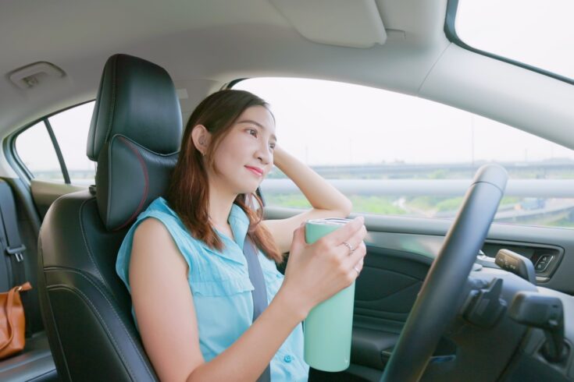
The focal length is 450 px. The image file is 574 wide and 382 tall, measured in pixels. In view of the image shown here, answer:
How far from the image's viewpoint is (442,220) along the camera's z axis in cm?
186

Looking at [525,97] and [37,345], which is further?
[37,345]

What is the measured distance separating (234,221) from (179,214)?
0.21 meters

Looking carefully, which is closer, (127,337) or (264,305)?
(127,337)

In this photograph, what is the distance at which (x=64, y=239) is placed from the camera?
3.58 ft

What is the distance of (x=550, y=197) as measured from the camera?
1670mm

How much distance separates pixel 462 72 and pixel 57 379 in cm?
199

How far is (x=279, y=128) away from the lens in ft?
5.54

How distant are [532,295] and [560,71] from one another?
957 millimetres

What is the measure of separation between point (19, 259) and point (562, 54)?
2724 mm

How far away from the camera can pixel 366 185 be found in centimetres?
210

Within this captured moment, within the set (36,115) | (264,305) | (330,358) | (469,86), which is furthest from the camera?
(36,115)

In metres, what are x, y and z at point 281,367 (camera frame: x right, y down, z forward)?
(-0.01, 0.45, 1.16)

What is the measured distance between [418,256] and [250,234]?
0.73m

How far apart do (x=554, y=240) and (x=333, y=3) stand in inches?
43.6

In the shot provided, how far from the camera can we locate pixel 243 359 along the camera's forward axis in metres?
0.87

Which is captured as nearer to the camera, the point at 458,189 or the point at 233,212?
the point at 233,212

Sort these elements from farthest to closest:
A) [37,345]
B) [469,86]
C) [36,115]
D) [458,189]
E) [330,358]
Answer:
[36,115], [37,345], [458,189], [469,86], [330,358]

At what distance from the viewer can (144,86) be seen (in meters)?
1.27

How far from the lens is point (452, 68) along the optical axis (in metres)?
1.45

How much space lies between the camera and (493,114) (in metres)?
1.43

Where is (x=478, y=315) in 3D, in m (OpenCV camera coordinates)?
(0.33, 0.21, 0.78)

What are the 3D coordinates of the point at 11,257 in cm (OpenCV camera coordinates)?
(-153, 37, 252)
